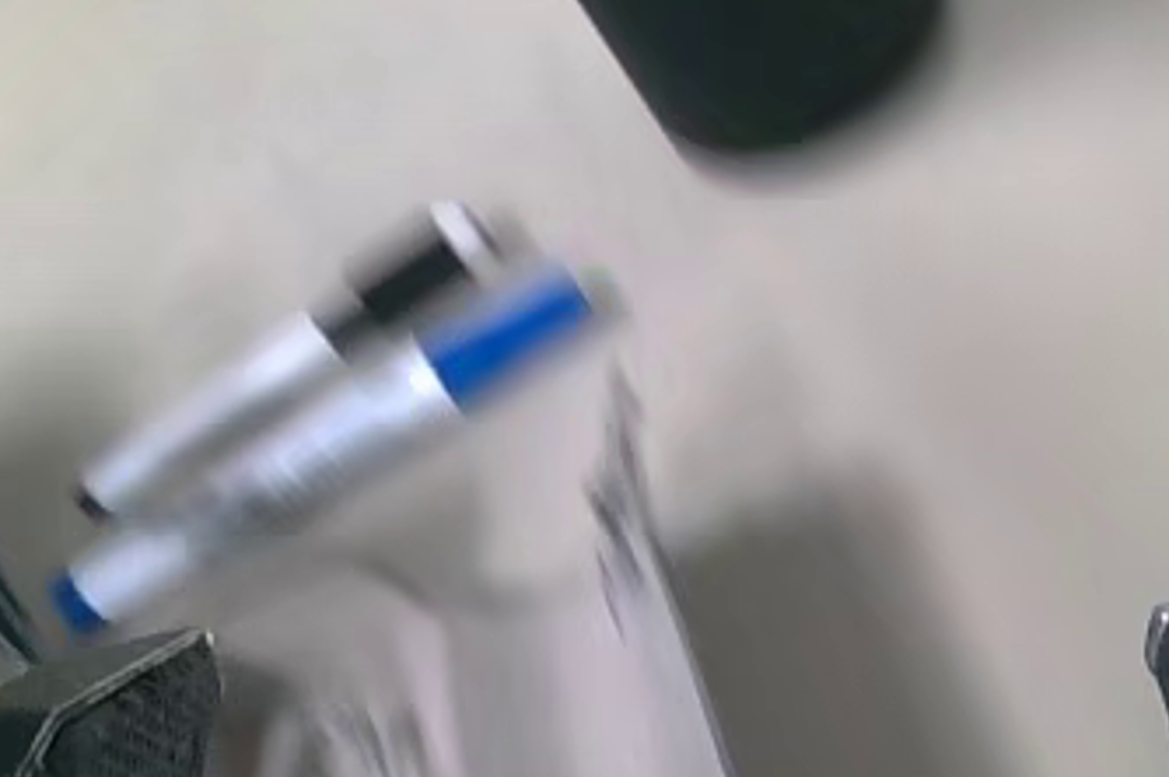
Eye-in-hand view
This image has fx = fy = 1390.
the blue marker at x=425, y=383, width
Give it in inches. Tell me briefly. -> Somewhere near 0.7 inches.
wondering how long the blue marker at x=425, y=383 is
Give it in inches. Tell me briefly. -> Maybe 5.2 inches.
